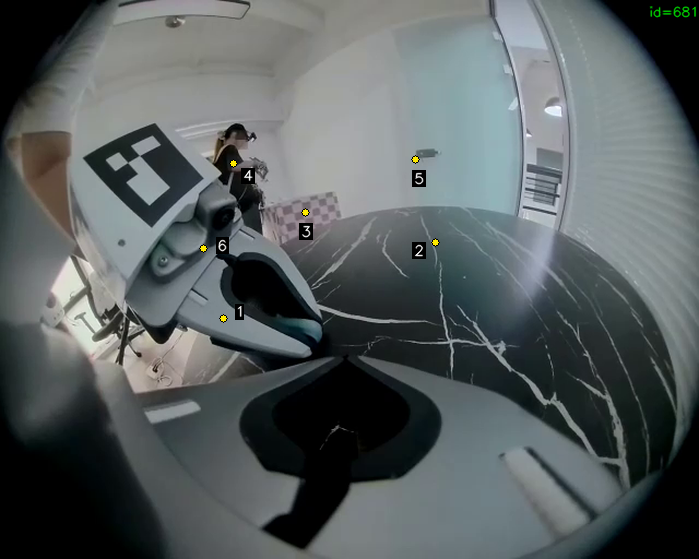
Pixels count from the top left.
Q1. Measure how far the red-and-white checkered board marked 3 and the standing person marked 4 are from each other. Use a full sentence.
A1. From the red-and-white checkered board marked 3 to the standing person marked 4 it is 739 mm.

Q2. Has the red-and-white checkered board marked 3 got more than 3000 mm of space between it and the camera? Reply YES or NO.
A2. NO

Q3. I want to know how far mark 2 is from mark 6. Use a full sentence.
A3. The vector from mark 2 to mark 6 has a length of 326 mm.

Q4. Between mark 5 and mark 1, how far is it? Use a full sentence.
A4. The vector from mark 1 to mark 5 has a length of 1885 mm.

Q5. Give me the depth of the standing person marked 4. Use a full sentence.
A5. Measured from the camera, the standing person marked 4 is 991 mm away.

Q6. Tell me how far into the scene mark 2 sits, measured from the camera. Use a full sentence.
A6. The range from the camera to mark 2 is 285 mm.

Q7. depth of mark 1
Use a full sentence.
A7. Mark 1 has a depth from the camera of 82 mm.

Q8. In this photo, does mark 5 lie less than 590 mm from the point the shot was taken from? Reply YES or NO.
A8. NO

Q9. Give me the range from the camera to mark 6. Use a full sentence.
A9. From the lens, mark 6 is about 85 mm away.

